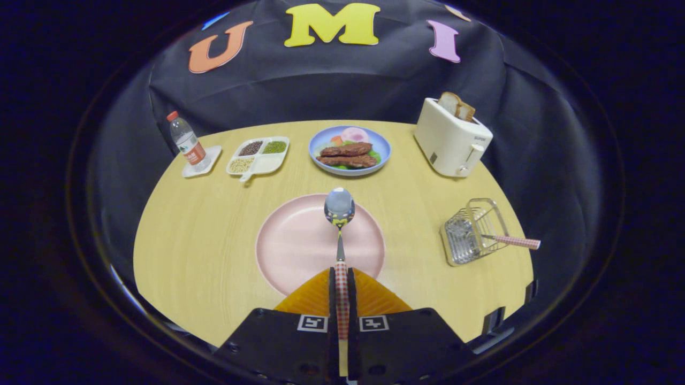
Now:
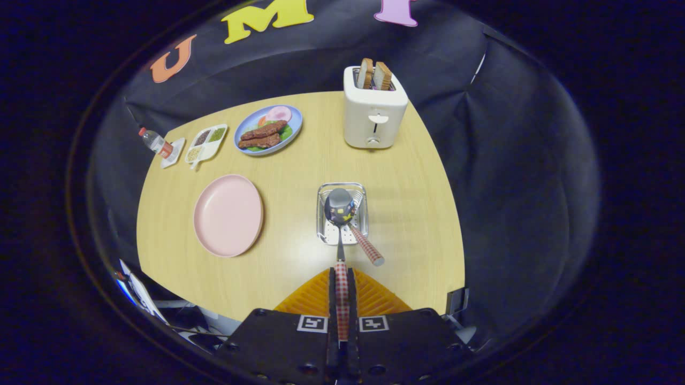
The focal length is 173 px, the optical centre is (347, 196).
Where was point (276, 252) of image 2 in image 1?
[402, 287]
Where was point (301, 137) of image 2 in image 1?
[390, 161]
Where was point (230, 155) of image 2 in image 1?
[302, 172]
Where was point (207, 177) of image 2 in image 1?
[268, 195]
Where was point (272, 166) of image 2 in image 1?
[368, 189]
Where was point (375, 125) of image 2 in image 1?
[470, 154]
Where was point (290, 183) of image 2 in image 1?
[398, 208]
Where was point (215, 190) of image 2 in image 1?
[291, 213]
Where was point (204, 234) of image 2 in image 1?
[275, 275]
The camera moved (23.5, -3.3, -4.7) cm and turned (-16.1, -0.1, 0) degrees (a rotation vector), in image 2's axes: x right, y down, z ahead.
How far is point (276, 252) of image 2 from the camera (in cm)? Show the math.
In image 1: (402, 287)
Lens distortion: too large to triangulate
Depth by eye ≈ 31.7 cm
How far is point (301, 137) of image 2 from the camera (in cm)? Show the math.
In image 1: (390, 161)
Lens distortion: too large to triangulate
Depth by eye ≈ 43.5 cm
